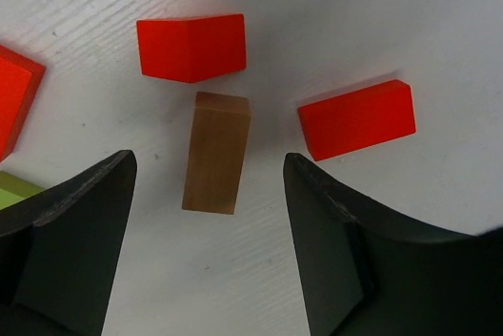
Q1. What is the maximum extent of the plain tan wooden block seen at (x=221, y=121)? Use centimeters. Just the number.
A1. 5.3

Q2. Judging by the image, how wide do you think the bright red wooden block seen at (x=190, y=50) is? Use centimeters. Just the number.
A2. 2.5

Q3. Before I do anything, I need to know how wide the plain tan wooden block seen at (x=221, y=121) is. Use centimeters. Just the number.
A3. 2.3

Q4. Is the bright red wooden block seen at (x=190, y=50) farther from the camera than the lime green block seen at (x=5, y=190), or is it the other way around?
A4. lime green block

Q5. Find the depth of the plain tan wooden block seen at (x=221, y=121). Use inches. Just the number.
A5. 6.1

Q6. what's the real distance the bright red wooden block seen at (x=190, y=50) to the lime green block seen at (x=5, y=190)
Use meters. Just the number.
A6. 0.114

